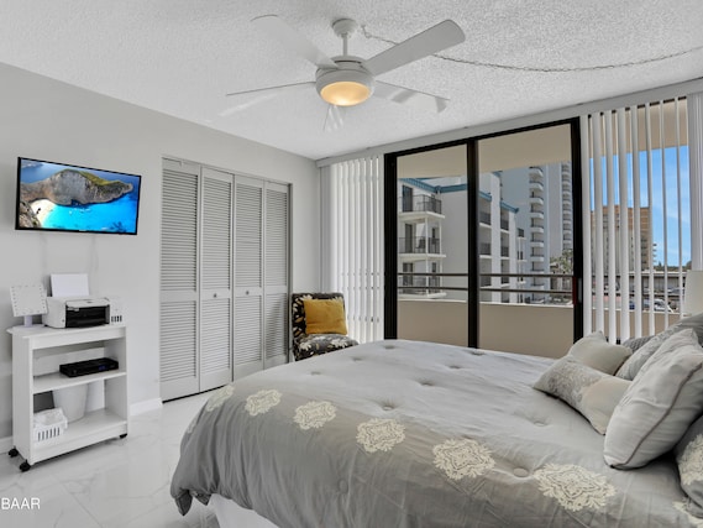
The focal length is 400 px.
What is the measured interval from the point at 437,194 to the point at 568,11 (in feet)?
14.6

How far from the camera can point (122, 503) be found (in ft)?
6.47

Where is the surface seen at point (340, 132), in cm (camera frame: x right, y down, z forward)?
(-12, -131, 403)

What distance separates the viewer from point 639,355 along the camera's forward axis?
1.52 meters

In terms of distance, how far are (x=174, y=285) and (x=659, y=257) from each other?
3.93 metres

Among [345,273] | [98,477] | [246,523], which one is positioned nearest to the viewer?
[246,523]

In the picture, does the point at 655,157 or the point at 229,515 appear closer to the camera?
the point at 229,515

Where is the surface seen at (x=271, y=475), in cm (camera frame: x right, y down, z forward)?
(-28, 73, 138)

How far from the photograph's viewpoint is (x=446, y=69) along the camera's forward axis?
2.72m

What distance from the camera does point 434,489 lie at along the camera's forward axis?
1.10 meters

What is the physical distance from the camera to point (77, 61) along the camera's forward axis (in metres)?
2.53

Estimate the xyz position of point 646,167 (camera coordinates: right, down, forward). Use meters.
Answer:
(2.23, -0.73, 3.13)

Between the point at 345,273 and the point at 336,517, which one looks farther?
the point at 345,273

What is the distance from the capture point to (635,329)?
315cm

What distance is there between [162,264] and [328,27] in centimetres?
239

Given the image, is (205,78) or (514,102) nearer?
(205,78)

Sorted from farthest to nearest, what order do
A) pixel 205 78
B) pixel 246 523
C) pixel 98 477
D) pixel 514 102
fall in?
pixel 514 102 > pixel 205 78 > pixel 98 477 > pixel 246 523

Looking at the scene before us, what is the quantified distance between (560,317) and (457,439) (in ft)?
13.5

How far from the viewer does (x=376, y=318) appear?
459 centimetres

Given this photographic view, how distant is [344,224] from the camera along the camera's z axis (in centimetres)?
488

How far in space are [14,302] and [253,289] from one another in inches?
84.2

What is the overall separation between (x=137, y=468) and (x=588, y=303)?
347cm

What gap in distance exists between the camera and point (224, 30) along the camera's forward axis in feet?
7.30
